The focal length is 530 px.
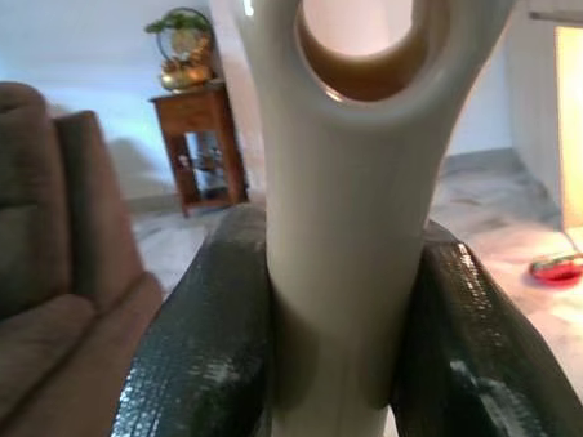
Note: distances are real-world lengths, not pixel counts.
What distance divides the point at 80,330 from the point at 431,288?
88.7 cm

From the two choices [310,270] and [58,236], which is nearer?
[310,270]

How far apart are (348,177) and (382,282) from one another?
1.5 centimetres

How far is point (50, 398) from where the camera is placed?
31.71 inches

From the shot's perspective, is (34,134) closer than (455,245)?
No

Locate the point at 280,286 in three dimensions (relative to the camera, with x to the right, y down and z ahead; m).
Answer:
(-0.001, 0.009, 0.069)

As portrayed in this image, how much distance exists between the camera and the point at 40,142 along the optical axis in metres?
0.846

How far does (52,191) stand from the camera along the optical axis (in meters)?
0.862

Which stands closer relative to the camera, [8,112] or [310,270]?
[310,270]

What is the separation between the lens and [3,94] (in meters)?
0.806

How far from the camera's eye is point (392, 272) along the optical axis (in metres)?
0.065

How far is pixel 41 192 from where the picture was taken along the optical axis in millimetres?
846

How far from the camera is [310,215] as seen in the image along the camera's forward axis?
61 mm

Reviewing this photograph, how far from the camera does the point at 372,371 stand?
2.93 inches

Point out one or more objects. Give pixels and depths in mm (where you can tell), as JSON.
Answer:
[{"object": "wooden side table", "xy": [195, 138]}, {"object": "white broom handle", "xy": [348, 204], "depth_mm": 59}]

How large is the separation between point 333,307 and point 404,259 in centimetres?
1.1

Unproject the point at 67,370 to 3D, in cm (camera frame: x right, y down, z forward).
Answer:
(-34.9, 23.6, 82.9)
